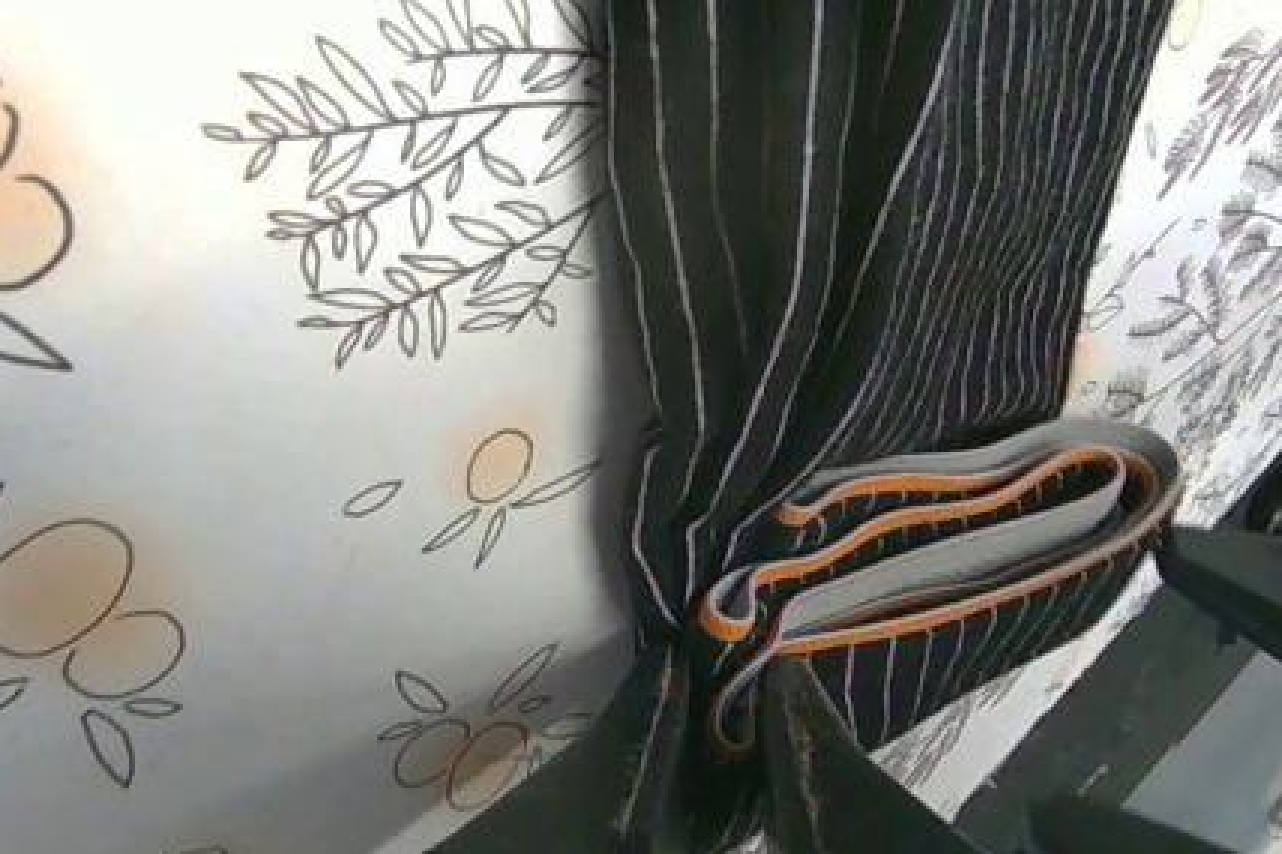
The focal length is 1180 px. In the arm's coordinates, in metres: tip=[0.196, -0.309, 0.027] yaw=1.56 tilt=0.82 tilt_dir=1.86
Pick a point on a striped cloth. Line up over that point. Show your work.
Striped cloth: at (888, 13)
Going straight down, the gripper lands at: (723, 677)
Error right in the image ~ 0.024 m
Error up in the image ~ 0.075 m
Image right, in the arm's axes = (cos(yaw), sin(yaw)) = (cos(1.56), sin(1.56)) = (0.011, 1.000)
Image up, in the arm's axes = (-sin(yaw), cos(yaw)) = (-1.000, 0.011)
Move = error right * image right + error up * image up = 0.024 * (0.011, 1.000) + 0.075 * (-1.000, 0.011) = (-0.075, 0.025) m
Goal = tip + move = (0.196, -0.309) + (-0.075, 0.025) = (0.121, -0.284) m
Length of the move = sqrt((-0.075)**2 + 0.025**2) = 0.079 m
Lined up before the move (within 0.02 m)? 0.079 >= 0.02, so no
